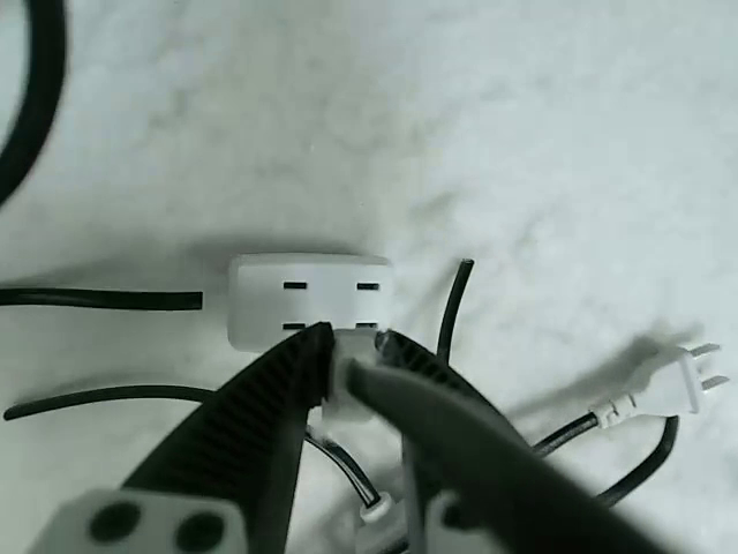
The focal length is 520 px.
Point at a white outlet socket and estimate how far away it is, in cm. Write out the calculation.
Position in the image: (309, 301)
Endpoints: (228, 302), (390, 302)
Apparent size = 390 - 228 = 162 px
True size ≈ 4.9 cm
Distance from the camera = focal length × true size / apparent size = 520 × 4.9 / 162 = 15.7 cm
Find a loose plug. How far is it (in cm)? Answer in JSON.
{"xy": [674, 381], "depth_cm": 17.6}
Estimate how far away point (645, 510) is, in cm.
18.8
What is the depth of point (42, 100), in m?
0.16
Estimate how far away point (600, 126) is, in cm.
18.0
